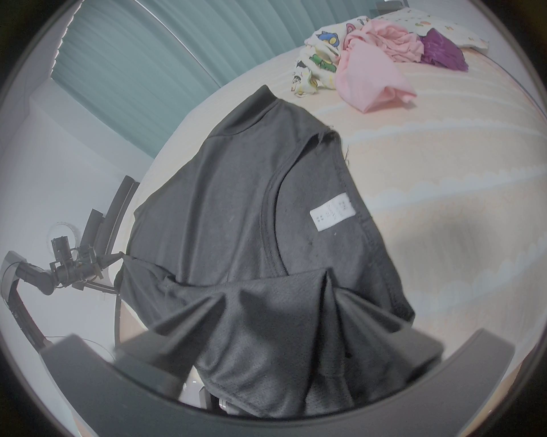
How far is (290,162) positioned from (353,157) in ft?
0.202

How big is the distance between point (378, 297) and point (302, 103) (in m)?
0.269

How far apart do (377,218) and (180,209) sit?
0.879 ft

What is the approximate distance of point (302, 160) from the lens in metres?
0.141

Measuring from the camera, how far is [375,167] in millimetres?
106

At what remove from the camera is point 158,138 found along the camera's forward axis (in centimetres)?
165.0

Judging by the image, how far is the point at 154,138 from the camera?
1.651 meters

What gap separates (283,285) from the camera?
93mm

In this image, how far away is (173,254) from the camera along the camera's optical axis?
183mm

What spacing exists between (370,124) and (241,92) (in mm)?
514

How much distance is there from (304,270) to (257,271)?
3.8cm

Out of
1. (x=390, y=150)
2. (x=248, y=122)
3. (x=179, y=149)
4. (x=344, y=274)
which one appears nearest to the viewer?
(x=344, y=274)

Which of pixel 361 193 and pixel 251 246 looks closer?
pixel 361 193

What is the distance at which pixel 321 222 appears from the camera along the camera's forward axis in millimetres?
107

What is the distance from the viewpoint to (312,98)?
0.633ft

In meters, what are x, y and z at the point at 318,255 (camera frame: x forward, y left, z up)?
(0.097, -0.031, -0.025)

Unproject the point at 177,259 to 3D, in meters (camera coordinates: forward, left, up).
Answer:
(0.173, 0.128, -0.054)

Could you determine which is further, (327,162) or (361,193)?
(327,162)

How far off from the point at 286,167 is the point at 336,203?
0.066 meters

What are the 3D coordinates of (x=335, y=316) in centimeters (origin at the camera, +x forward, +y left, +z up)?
(7.2, -3.6, -5.7)

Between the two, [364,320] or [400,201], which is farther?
[400,201]

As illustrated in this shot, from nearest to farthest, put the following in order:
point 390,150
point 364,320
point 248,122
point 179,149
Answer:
1. point 364,320
2. point 390,150
3. point 248,122
4. point 179,149

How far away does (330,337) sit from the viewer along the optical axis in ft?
0.217
